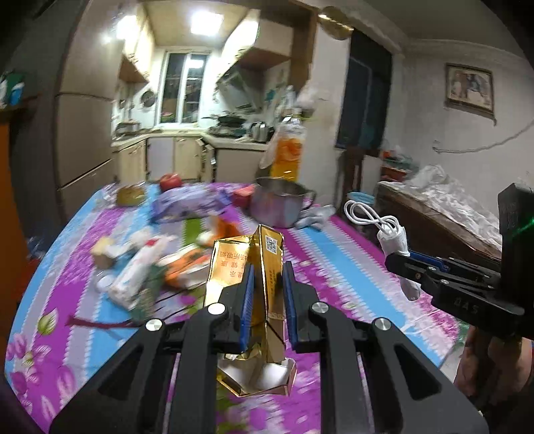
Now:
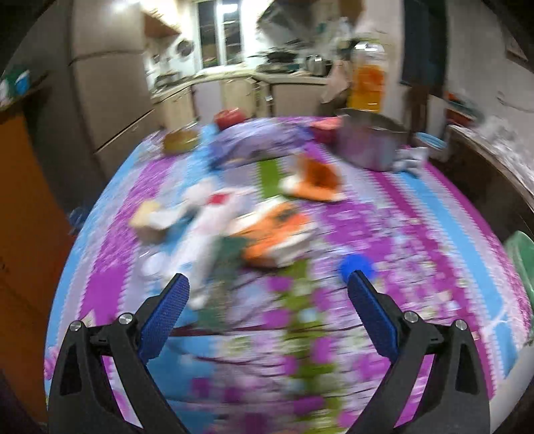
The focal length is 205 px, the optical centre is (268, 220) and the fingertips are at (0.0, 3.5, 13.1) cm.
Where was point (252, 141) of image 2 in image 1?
[182, 203]
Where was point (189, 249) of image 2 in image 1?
[130, 272]
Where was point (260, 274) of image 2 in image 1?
[176, 293]
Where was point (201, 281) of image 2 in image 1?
[136, 291]
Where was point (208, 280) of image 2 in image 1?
[139, 291]
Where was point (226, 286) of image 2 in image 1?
[151, 294]
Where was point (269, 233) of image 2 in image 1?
[182, 266]
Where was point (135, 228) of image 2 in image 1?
[93, 255]
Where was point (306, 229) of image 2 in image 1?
[206, 263]
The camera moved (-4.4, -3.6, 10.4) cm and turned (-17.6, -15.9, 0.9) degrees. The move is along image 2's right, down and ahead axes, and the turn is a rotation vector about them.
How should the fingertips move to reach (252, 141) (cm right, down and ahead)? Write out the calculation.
Same point in image 1: (182, 203)
Lens distortion: too large to triangulate
Depth ≈ 33.4 cm
Right of the camera ≈ -2.8 cm
Down from the camera ≈ -13.7 cm
From the fingertips = (right, down, depth) − fingertips = (-2.8, -13.7, 33.4) − (0.0, 3.5, 13.1) = (-2.8, -17.2, 20.3) cm
Between the fingers? no
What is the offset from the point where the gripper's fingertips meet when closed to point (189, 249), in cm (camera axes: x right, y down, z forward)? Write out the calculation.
Same point in image 1: (130, 272)
Lens distortion: too large to triangulate
Depth ≈ 18.4 cm
Right of the camera ≈ -7.5 cm
Down from the camera ≈ 2.7 cm
From the fingertips = (right, down, depth) − fingertips = (-7.5, 2.7, 18.4) − (0.0, 3.5, 13.1) = (-7.5, -0.8, 5.3) cm
Between the fingers? no
